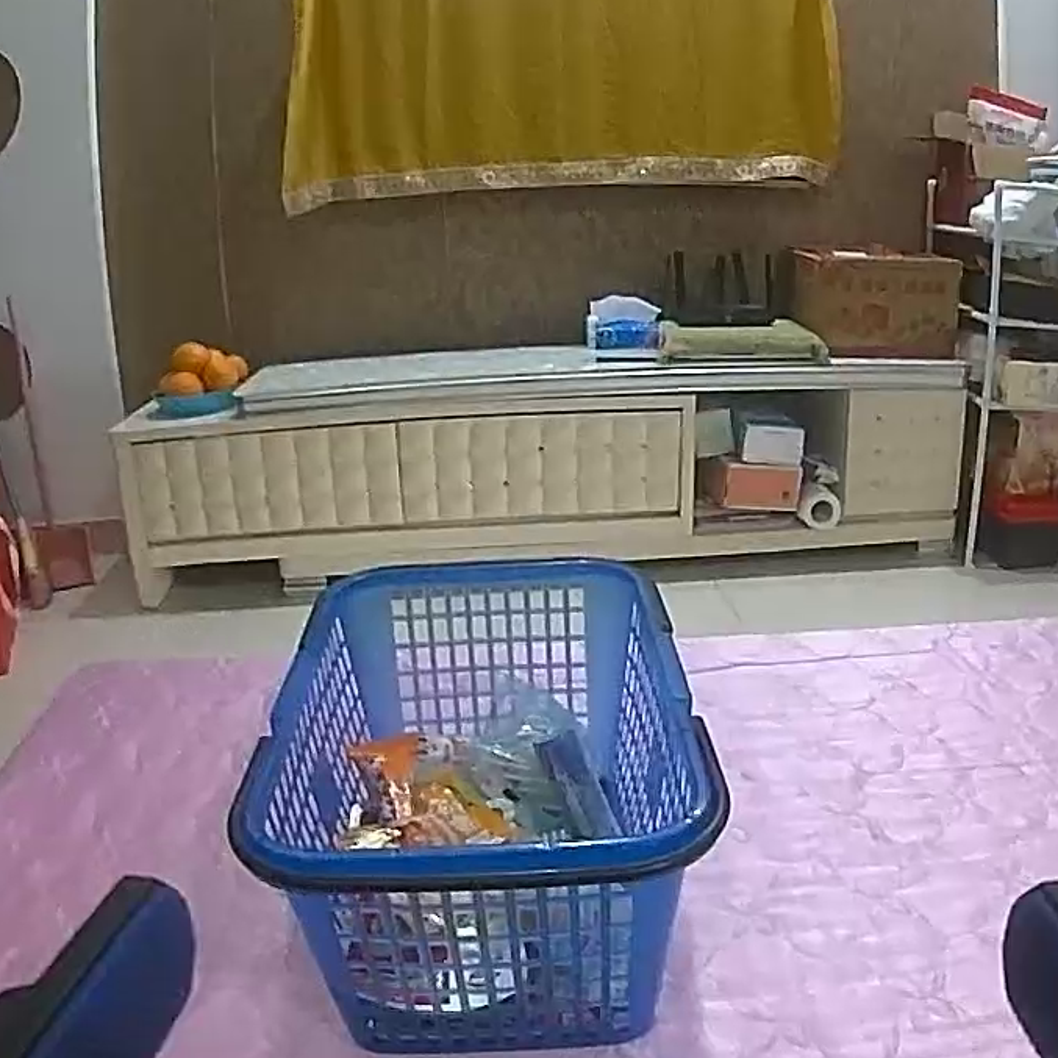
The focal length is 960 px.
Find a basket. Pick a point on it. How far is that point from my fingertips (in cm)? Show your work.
Where the fingertips would meet: pixel (590, 847), depth ≈ 13.1 cm
Basket: pixel (503, 944), depth ≈ 33.2 cm
Forward = object depth - fingertip depth = 33.2 - 13.1 = 20.1 cm
Right of the fingertips ≈ -3.2 cm
Down from the fingertips ≈ 9.1 cm
Straight-line distance = sqrt(forward^2 + right^2 + down^2) = sqrt(20.1^2 + (-3.2)^2 + 9.1^2) = 22.3 cm
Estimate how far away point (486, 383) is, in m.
1.72
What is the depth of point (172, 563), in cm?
179.4
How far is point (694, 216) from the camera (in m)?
1.95
